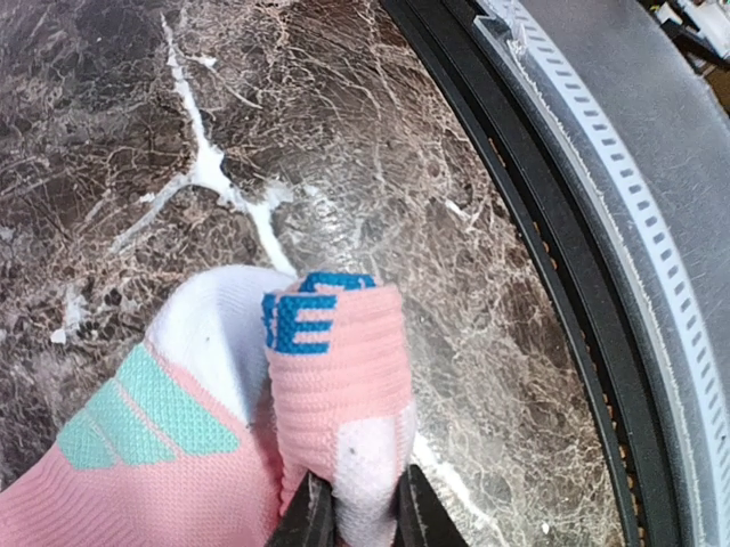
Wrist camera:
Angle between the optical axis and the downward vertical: 24°
